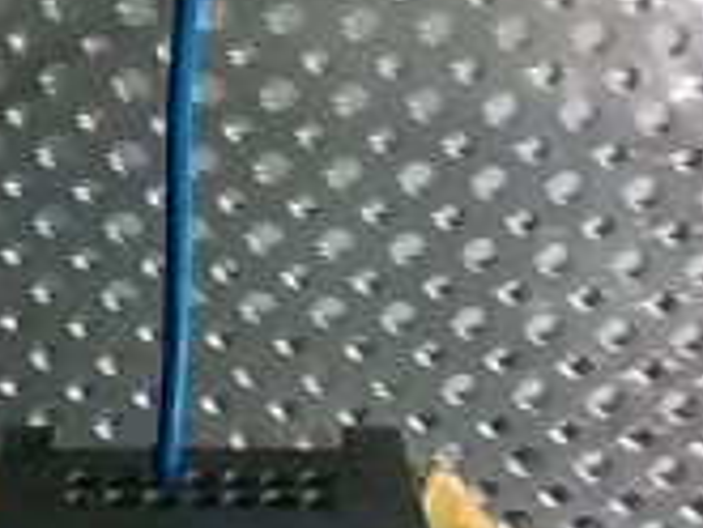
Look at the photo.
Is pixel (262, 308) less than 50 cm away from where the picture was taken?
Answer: yes
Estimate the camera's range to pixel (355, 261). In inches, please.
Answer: approximately 14.3 in
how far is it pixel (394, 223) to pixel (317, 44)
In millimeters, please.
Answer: approximately 53 mm
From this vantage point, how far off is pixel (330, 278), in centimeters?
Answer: approximately 36.4 cm
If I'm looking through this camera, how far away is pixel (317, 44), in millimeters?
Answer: approximately 349 mm
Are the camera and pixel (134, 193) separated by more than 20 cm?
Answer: yes
